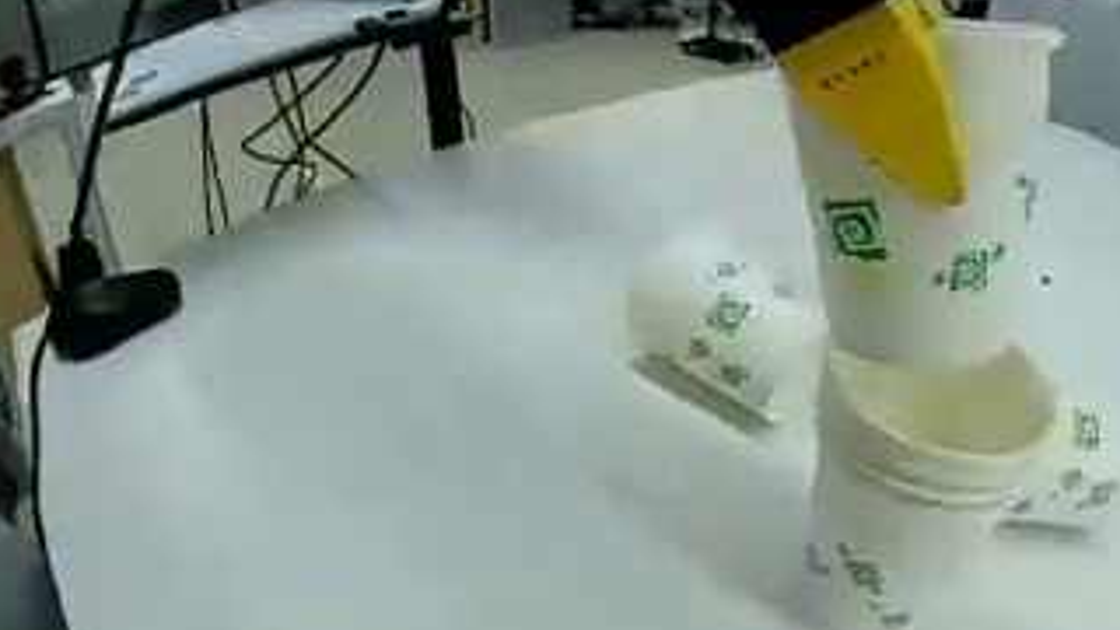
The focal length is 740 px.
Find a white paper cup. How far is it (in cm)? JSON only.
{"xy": [712, 313], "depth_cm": 32.5}
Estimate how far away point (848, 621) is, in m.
0.23
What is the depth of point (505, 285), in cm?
45.7
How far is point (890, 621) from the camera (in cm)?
22.6
